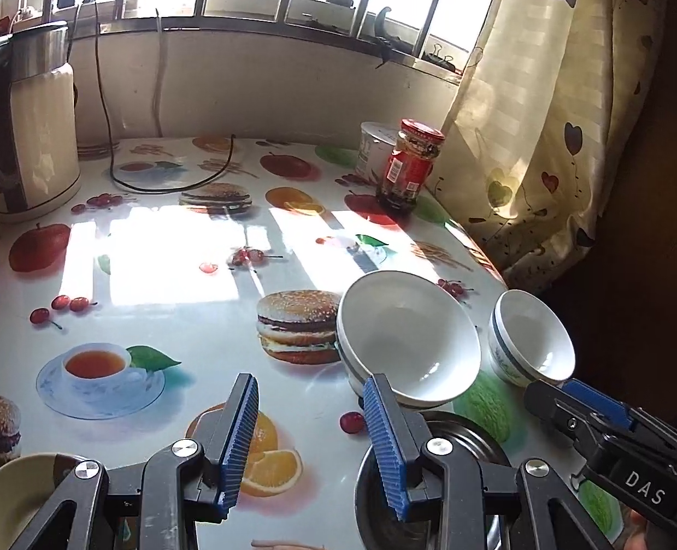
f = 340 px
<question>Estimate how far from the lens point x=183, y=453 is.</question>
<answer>About 2.7 inches</answer>
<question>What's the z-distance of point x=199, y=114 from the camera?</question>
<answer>About 20.0 inches</answer>
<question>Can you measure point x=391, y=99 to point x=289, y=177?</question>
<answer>About 12.0 inches</answer>
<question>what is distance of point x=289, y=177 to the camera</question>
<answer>About 19.1 inches</answer>
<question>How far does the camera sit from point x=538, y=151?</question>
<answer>About 23.4 inches</answer>
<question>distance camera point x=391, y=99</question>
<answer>About 23.9 inches</answer>
